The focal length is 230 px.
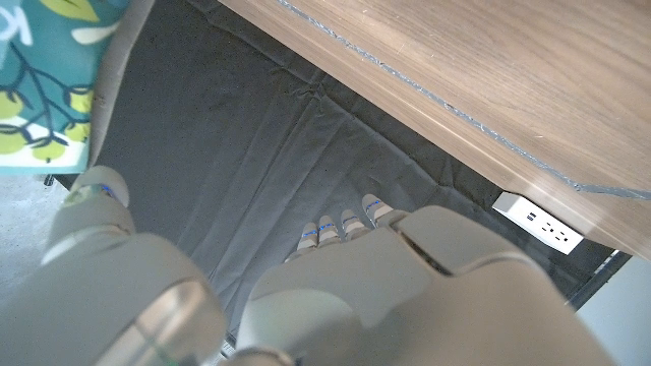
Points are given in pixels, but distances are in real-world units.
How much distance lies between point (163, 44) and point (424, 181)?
88.9 centimetres

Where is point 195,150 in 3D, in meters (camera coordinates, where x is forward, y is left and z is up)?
(0.740, 0.405, 0.112)

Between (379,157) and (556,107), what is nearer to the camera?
(556,107)

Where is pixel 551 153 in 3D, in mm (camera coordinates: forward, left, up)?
(261, -265, 37)

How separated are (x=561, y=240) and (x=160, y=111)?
3.655 ft

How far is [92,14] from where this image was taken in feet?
0.314

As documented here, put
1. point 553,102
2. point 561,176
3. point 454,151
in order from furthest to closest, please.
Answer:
1. point 454,151
2. point 561,176
3. point 553,102

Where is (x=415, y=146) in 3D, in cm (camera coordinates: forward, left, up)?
(60.2, -25.1, 10.1)

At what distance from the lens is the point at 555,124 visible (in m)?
0.212

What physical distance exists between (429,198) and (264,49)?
0.605 m

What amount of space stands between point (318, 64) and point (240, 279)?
2.101 feet

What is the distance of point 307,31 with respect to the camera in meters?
0.399

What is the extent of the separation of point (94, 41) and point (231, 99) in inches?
25.69

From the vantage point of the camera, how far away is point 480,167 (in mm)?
500

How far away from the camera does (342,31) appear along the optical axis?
31.4 cm

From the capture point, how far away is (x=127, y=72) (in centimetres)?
76.7

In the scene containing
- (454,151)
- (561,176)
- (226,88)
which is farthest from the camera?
(226,88)

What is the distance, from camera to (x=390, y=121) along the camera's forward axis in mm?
610

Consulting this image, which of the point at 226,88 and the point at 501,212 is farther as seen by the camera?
the point at 226,88

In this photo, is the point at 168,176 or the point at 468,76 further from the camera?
the point at 168,176

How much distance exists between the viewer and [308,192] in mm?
676

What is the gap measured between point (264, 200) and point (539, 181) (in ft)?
2.054

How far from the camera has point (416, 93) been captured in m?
0.348
